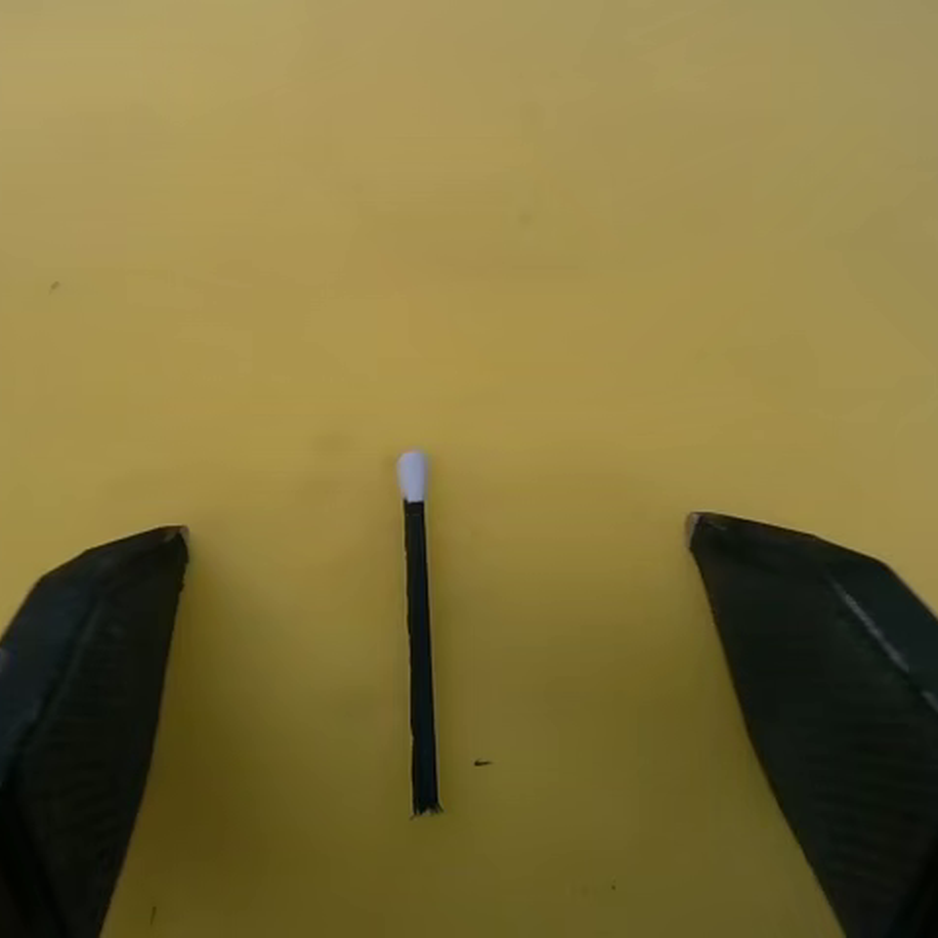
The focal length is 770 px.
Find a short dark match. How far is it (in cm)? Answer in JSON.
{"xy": [417, 647], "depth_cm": 9.7}
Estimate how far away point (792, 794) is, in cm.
7.7
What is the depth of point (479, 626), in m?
0.100
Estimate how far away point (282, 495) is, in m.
0.108
